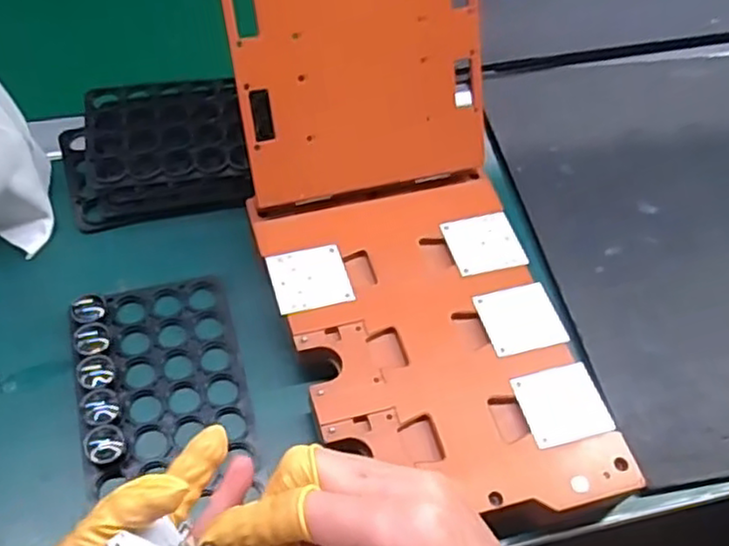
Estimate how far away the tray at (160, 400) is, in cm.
41.5
